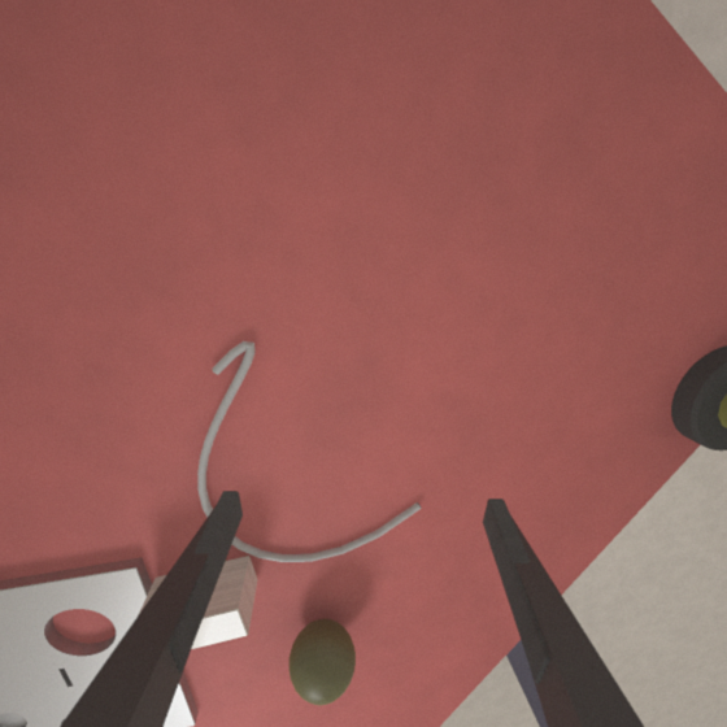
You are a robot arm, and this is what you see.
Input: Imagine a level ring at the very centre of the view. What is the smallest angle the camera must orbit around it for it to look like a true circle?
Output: 20°
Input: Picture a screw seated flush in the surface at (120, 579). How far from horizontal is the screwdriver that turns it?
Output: 90°
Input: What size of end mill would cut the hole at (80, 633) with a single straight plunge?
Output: 52 mm
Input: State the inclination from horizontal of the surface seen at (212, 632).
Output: 0°
